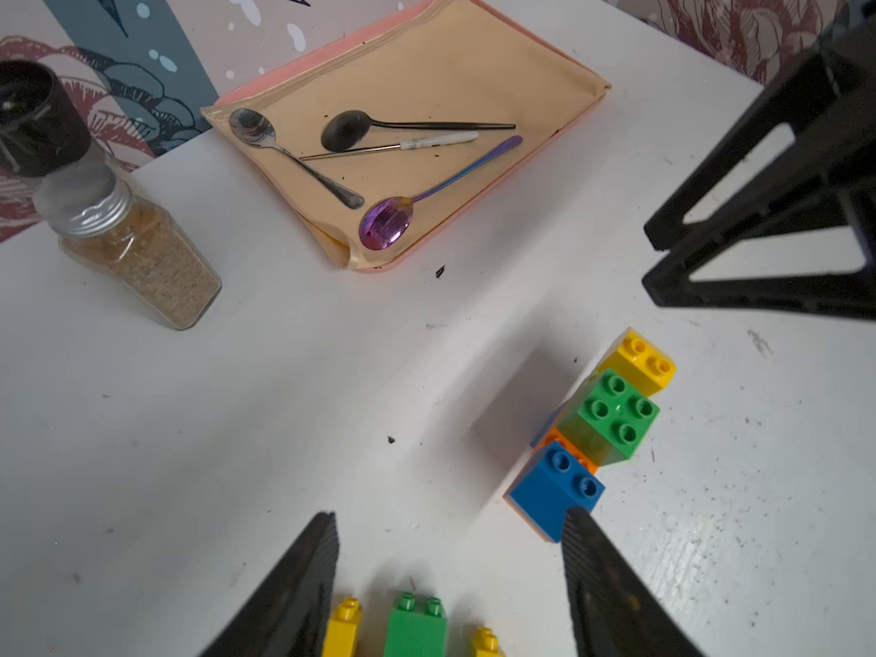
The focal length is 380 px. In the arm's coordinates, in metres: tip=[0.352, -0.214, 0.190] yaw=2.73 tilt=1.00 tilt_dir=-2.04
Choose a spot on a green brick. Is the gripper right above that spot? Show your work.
Green brick: at (604, 423)
Spot straight below the gripper: (420, 539)
Gap right in the picture: about 0.086 m
Gap up in the picture: about 0.045 m
Picture right, in the arm's axes = (cos(yaw), sin(yaw)) = (cos(2.73), sin(2.73)) = (-0.916, 0.400)
Picture up, in the arm's axes = (-sin(yaw), cos(yaw)) = (-0.400, -0.916)
Move = gap right * picture right + gap up * picture up = 0.086 * (-0.916, 0.400) + 0.045 * (-0.400, -0.916) = (-0.097, -0.007) m
Goal = tip + move = (0.352, -0.214) + (-0.097, -0.007) = (0.255, -0.221) m
Length of the move = sqrt((-0.097)^2 + (-0.007)^2) = 0.097 m
Lined up (within 0.02 m)? 0.097 >= 0.02, so no
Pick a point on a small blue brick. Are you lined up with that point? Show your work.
Small blue brick: at (555, 485)
Spot straight below the gripper: (420, 539)
Gap right in the picture: about 0.061 m
Gap up in the picture: about 0.020 m
Picture right, in the arm's axes = (cos(yaw), sin(yaw)) = (cos(2.73), sin(2.73)) = (-0.916, 0.400)
Picture up, in the arm's axes = (-sin(yaw), cos(yaw)) = (-0.400, -0.916)
Move = gap right * picture right + gap up * picture up = 0.061 * (-0.916, 0.400) + 0.020 * (-0.400, -0.916) = (-0.064, 0.006) m
Goal = tip + move = (0.352, -0.214) + (-0.064, 0.006) = (0.288, -0.208) m
Length of the move = sqrt((-0.064)^2 + 0.006^2) = 0.064 m
Lined up (within 0.02 m)? 0.064 >= 0.02, so no
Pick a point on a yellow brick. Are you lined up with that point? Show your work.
Yellow brick: at (638, 362)
Spot straight below the gripper: (420, 539)
Gap right in the picture: about 0.118 m
Gap up in the picture: about 0.081 m
Picture right, in the arm's axes = (cos(yaw), sin(yaw)) = (cos(2.73), sin(2.73)) = (-0.916, 0.400)
Picture up, in the arm's axes = (-sin(yaw), cos(yaw)) = (-0.400, -0.916)
Move = gap right * picture right + gap up * picture up = 0.118 * (-0.916, 0.400) + 0.081 * (-0.400, -0.916) = (-0.140, -0.027) m
Goal = tip + move = (0.352, -0.214) + (-0.140, -0.027) = (0.212, -0.241) m
Length of the move = sqrt((-0.140)^2 + (-0.027)^2) = 0.143 m
Lined up (within 0.02 m)? 0.143 >= 0.02, so no
